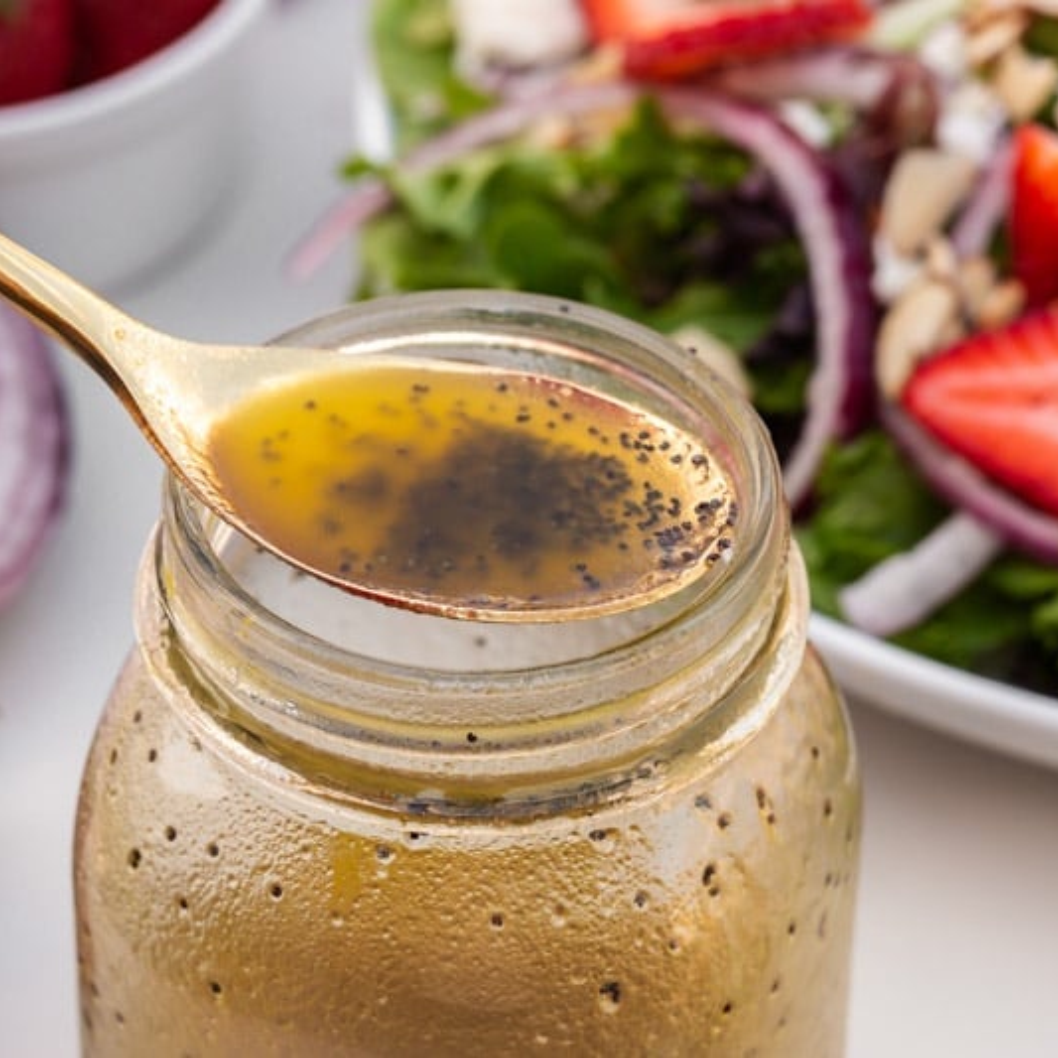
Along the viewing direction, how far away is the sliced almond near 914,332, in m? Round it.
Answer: 0.49 metres.
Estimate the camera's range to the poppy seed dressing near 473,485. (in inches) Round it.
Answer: 14 inches, roughly.
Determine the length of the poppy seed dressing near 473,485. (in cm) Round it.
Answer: close to 5 centimetres
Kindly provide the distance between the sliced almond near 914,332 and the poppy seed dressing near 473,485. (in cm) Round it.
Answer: approx 16 centimetres
